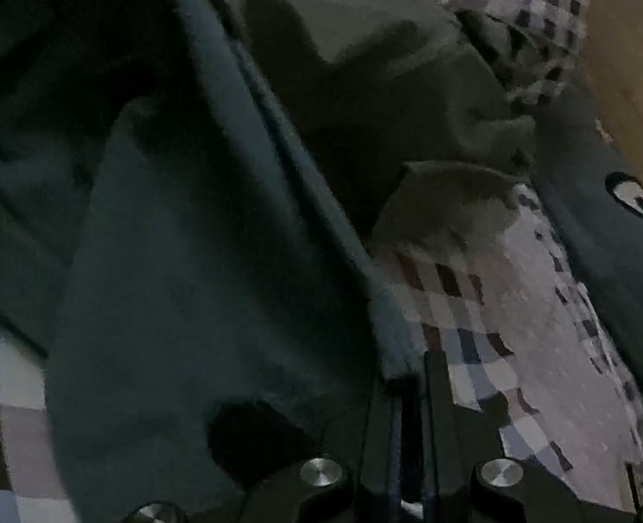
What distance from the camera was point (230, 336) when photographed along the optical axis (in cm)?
14.7

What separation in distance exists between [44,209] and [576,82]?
3.070 ft

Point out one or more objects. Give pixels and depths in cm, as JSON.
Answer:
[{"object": "dark teal soft knit garment", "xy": [174, 254], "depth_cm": 15.3}]

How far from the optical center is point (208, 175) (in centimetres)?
15.7

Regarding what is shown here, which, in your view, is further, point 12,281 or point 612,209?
point 612,209

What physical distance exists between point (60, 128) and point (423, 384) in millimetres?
141

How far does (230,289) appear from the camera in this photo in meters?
0.15

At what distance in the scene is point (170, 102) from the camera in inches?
6.60

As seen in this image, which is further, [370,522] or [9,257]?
[9,257]

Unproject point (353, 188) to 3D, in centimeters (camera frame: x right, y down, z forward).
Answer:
(1.6, -3.8, 27.0)

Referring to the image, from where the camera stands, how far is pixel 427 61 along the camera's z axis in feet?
0.82

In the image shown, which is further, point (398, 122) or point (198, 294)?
point (398, 122)

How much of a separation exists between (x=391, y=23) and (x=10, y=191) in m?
0.19

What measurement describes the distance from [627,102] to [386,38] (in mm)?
958

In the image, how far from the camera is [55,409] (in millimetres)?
127

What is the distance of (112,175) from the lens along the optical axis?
157mm

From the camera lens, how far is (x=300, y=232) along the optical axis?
140mm

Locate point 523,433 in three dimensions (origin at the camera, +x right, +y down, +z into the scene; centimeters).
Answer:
(13.2, 11.8, 32.6)
